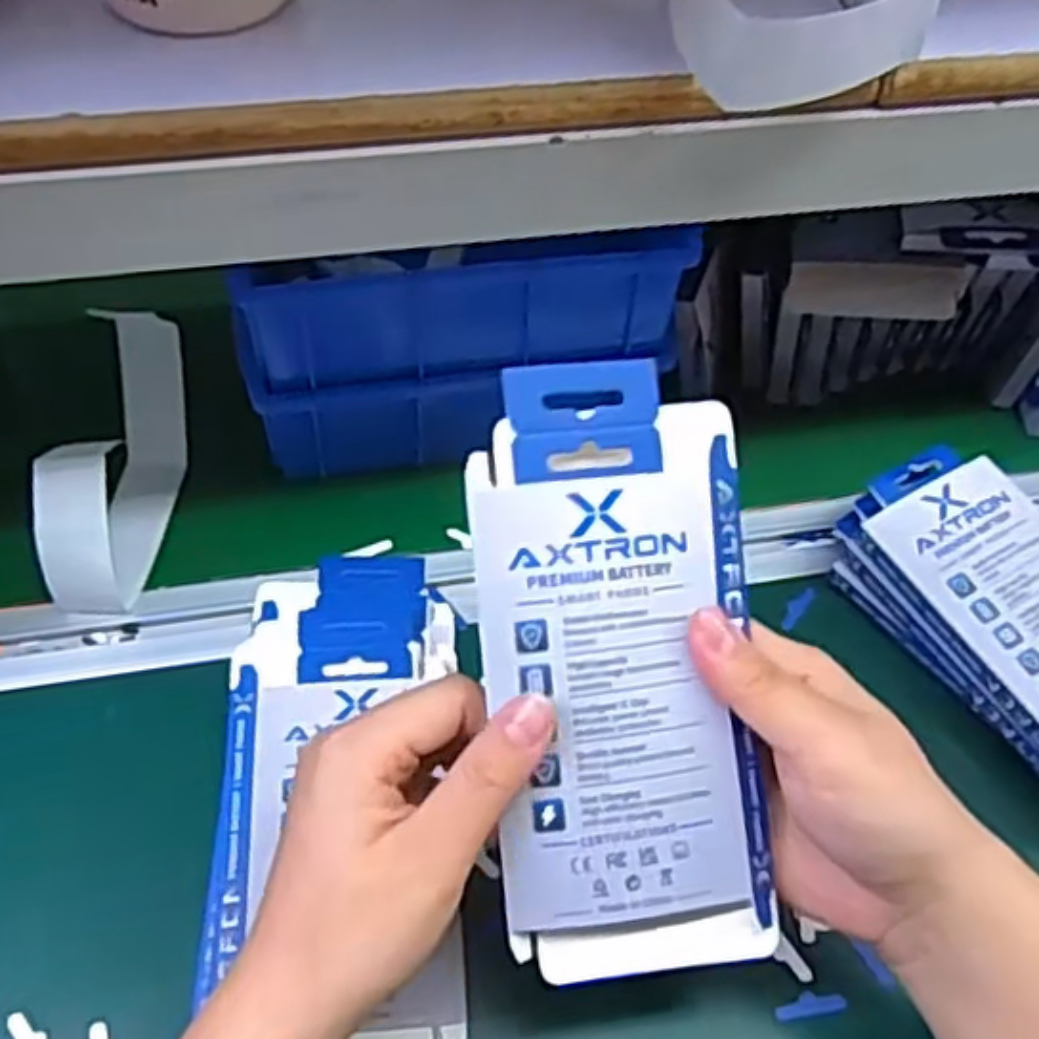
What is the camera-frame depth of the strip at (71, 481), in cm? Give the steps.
Edges: (164, 319), (59, 608)
Real size parallel to the image plane ≈ 14.0 cm
Apparent size = sqrt((164 - 59)^2 + (608 - 319)^2) = 307 px
Focal length ≈ 1100 px
Distance from the camera = focal length * real size / apparent size = 1100 * 14.0 / 307 = 50.2 cm
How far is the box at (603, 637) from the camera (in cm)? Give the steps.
Edges: (590, 360), (643, 975)
Real size parallel to the image plane ≈ 19.2 cm
Apparent size = sqrt((643 - 590)^2 + (975 - 360)^2) = 617 px
Distance from the camera = focal length * real size / apparent size = 1100 * 19.2 / 617 = 34.2 cm
